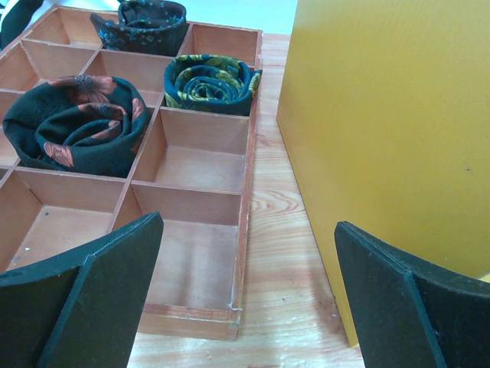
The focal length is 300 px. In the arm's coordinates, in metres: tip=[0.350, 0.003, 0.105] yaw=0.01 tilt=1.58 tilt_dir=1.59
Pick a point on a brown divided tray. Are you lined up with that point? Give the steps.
Brown divided tray: pixel (191, 172)
Where the gripper would land if it went straight down: (243, 265)
Error right in the picture ≈ -0.052 m
Error up in the picture ≈ 0.111 m
Picture right, in the arm's axes = (cos(yaw), sin(yaw)) = (cos(0.01), sin(0.01)) = (1.000, 0.010)
Picture up, in the arm's axes = (-sin(yaw), cos(yaw)) = (-0.010, 1.000)
Move = error right × picture right + error up × picture up = -0.052 × (1.000, 0.010) + 0.111 × (-0.010, 1.000) = (-0.053, 0.110) m
New position = tip + move = (0.350, 0.003) + (-0.053, 0.110) = (0.297, 0.113) m
Length of the move = √((-0.053)² + 0.110²) = 0.122 m
Lined up (within 0.02 m)? 0.122 ≥ 0.02, so no
